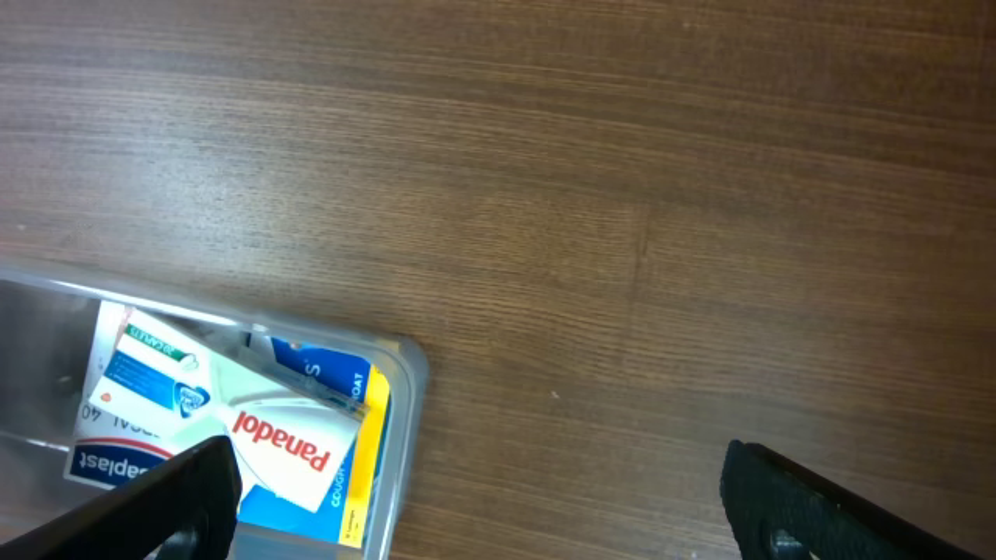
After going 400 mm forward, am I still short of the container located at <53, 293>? no
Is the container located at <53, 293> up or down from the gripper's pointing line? down
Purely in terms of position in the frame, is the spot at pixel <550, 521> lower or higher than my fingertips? lower
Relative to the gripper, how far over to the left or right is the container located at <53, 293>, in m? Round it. 0.27 m left
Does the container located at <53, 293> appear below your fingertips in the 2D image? no
